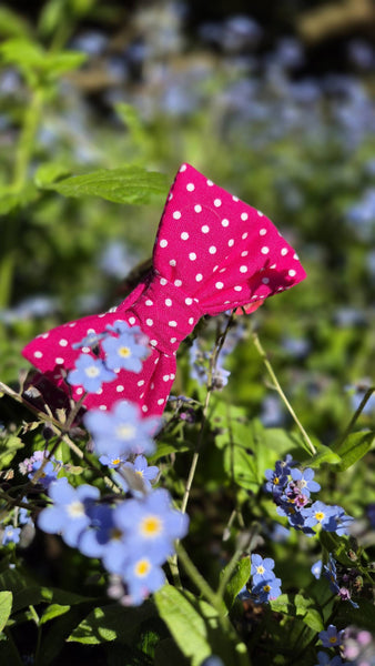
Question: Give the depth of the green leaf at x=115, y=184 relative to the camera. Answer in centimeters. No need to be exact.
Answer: Estimated at 32 centimeters.

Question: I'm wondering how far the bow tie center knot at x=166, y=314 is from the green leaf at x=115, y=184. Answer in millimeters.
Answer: It comes to 54 millimeters.

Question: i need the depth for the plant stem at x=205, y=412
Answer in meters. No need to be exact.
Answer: About 0.29 meters.

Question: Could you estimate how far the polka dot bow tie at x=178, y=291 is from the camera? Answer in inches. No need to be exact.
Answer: Roughly 12 inches from the viewpoint.

